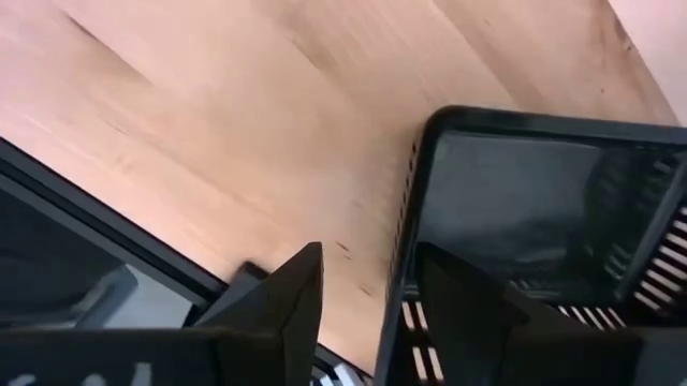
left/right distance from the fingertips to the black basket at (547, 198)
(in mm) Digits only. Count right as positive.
82

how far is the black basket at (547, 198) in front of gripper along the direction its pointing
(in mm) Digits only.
49

